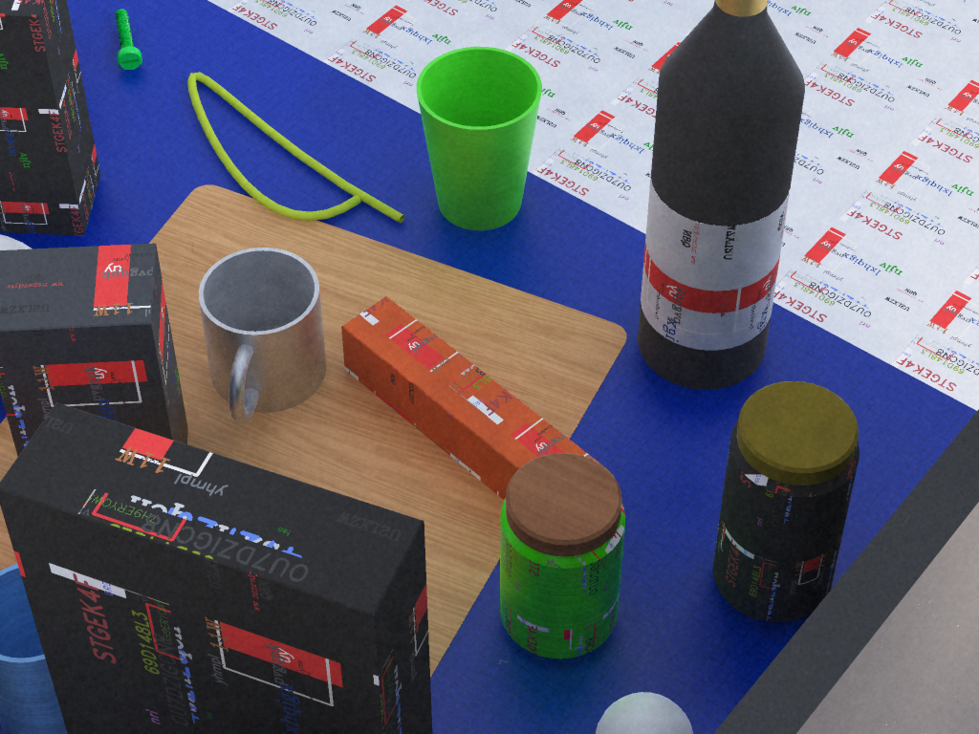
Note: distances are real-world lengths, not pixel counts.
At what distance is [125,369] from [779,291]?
1.519 meters

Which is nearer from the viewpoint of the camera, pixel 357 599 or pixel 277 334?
pixel 357 599

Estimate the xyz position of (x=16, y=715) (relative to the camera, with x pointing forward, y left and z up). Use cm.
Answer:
(115.3, 26.6, -19.6)

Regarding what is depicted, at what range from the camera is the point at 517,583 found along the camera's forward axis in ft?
3.913

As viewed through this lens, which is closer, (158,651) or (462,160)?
(158,651)

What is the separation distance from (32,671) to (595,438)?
41.4cm

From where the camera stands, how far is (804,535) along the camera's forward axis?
46.60 inches

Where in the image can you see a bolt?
(127,51)

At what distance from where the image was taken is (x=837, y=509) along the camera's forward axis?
1.179 m

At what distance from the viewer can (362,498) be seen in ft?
4.326

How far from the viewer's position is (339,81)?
1.588 m

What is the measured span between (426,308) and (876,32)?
1690mm

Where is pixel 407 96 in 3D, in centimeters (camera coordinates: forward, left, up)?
(285.6, 11.4, 37.7)

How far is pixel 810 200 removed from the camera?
2.719 m

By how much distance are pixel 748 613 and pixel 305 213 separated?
1.489 ft

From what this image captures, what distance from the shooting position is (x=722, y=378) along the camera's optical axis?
1.374 m

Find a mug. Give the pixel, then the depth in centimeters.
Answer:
(258, 305), 139.6 centimeters

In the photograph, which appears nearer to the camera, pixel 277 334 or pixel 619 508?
pixel 619 508

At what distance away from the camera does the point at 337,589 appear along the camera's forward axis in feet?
3.065
